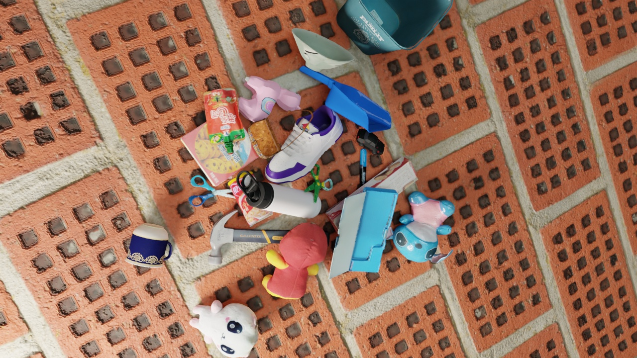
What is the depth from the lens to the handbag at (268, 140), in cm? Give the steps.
Opposite edges: (249, 138), (312, 113)
Physical size parallel to the image plane ≈ 15.7 cm
Apparent size = √((312 - 249)² + (138 - 113)²) = 68 px
Focal length ≈ 460 px
Depth = focal length · physical size / apparent size = 460 · 15.7 / 68 = 106.2 cm
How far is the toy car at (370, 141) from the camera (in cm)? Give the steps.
Opposite edges: (357, 133), (384, 150)
Physical size parallel to the image plane ≈ 8.6 cm
Apparent size = √((384 - 357)² + (150 - 133)²) = 32 px
Depth = focal length · physical size / apparent size = 460 · 8.6 / 32 = 123.6 cm
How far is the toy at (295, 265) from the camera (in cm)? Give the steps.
Opposite edges: (316, 224), (271, 295)
Physical size parallel to the image plane ≈ 21.2 cm
Apparent size = √((316 - 271)² + (295 - 224)²) = 84 px
Depth = focal length · physical size / apparent size = 460 · 21.2 / 84 = 116.1 cm
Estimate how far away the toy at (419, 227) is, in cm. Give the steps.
Opposite edges: (420, 191), (420, 262)
Physical size parallel to the image plane ≈ 19.7 cm
Apparent size = 262 - 191 = 71 px
Depth = focal length · physical size / apparent size = 460 · 19.7 / 71 = 127.6 cm
